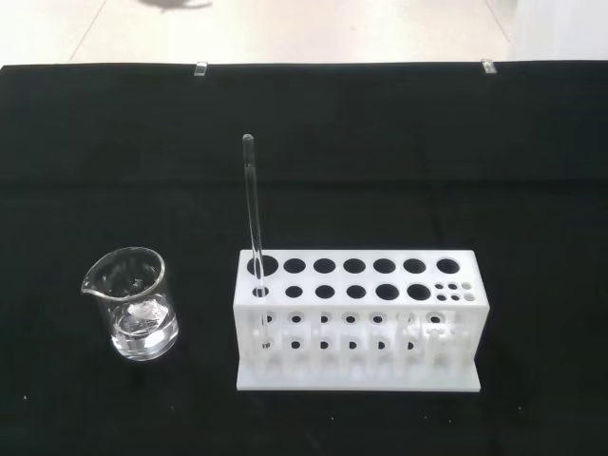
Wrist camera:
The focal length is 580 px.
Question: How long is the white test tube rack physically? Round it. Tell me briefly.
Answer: 23 cm, roughly.

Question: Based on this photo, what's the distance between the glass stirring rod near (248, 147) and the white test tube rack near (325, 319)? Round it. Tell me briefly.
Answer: They're about 19 cm apart.

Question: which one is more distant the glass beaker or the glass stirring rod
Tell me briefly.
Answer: It would be the glass beaker.

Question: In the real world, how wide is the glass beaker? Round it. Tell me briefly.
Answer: Somewhere near 6 cm.

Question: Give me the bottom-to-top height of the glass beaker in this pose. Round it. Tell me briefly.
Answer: Its top is 10 cm up.

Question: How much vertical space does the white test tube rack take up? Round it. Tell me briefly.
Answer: I'd say 9 cm.

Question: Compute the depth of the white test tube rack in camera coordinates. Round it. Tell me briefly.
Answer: Around 54 cm.

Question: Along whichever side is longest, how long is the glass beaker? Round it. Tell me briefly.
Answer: Looks like 11 cm.

